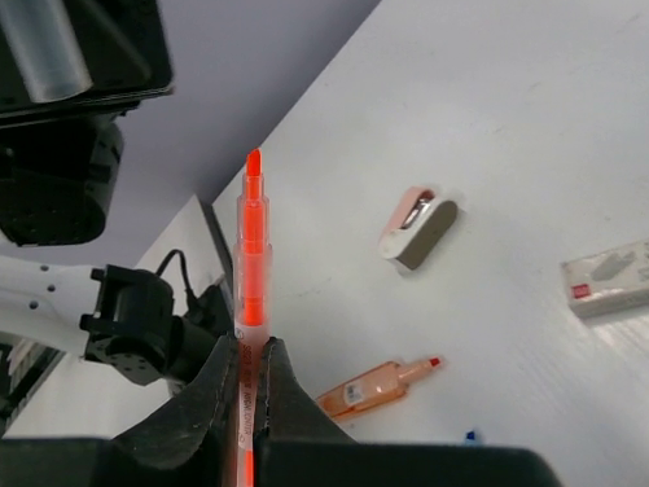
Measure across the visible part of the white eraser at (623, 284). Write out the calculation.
Physical size ~ 3.3 cm
Opposite edges: (616, 249), (629, 307)
Size in the image = sqrt((629 - 616)**2 + (307 - 249)**2) = 59 px
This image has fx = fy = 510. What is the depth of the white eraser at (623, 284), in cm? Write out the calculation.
Depth = focal length * physical size / size in the image = 510 * 3.3 / 59 = 28.5 cm
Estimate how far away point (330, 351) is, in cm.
42.5
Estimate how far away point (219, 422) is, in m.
0.084
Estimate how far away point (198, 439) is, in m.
0.076
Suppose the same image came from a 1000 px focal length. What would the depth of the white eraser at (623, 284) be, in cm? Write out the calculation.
Depth = focal length * physical size / size in the image = 1000 * 3.3 / 59 = 55.9 cm
